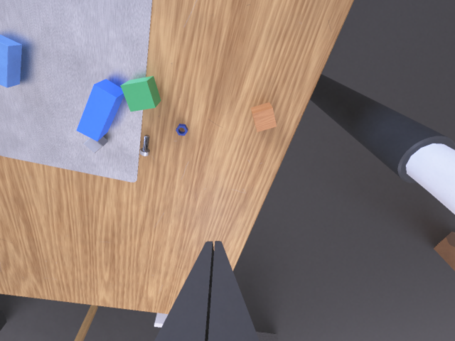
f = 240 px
The range from the camera to the block at (264, 116) is 13.2 inches.
The depth of the cube at (141, 94) is 12.2 inches.
distance from the nut at (179, 132) to the bolt at (145, 147) is roughly 2.4 inches
Measured from the camera, the bolt at (145, 147) is 14.9 inches away.
The Euclidean distance from the block at (264, 116) to the surface at (138, 165) measures 9.0 inches.
